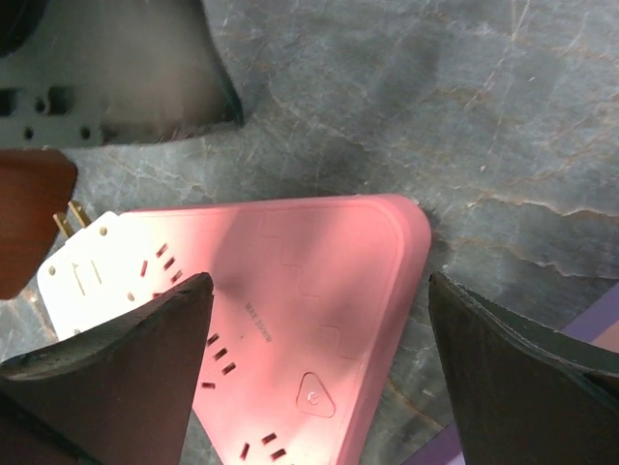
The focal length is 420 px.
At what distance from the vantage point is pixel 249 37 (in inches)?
7.84

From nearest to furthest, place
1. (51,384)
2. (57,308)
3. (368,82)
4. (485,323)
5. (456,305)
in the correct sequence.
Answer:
(51,384) → (485,323) → (456,305) → (368,82) → (57,308)

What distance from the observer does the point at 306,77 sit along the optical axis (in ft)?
0.617

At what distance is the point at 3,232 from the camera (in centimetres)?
21.9

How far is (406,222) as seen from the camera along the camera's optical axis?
130 mm

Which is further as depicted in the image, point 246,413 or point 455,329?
point 246,413

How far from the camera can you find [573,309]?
14.7 centimetres

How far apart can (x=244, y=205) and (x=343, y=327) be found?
5.6cm

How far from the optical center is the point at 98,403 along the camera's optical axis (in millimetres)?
76

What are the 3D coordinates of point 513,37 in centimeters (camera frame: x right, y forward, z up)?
(7.8, 15.7, 7.5)

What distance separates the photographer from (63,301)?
0.215 m

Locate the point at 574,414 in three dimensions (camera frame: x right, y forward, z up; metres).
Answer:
(0.041, 0.062, -0.028)

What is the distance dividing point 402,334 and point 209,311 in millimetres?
78

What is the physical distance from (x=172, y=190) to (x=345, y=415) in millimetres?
137

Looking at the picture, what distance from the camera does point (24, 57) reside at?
0.332 ft

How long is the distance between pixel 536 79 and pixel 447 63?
0.112 ft

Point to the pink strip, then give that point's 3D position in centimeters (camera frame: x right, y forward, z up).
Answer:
(341, 242), at (1.1, 13.6, -0.3)

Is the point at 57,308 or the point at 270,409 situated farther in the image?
the point at 57,308
